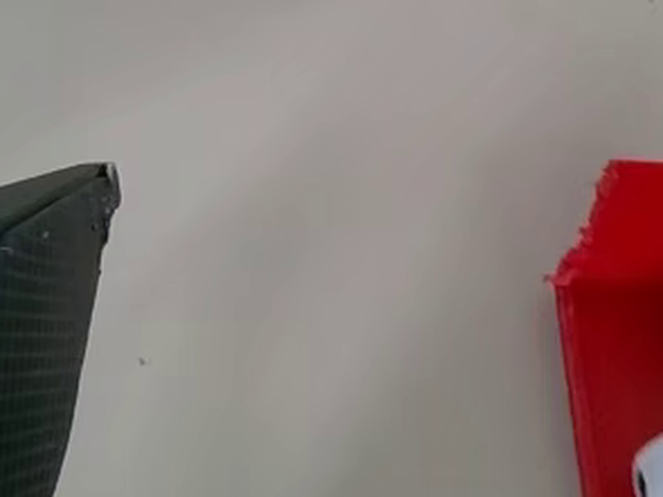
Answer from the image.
Estimate depth: point (369, 313). I need it in inches. A rough figure will do.
7
Estimate depth: point (500, 255). I need it in inches. A rough figure will do.
7
Estimate depth: point (547, 392). I need it in inches. A rough figure will do.
6
Estimate depth: point (448, 199). I need it in inches. A rough figure will do.
8
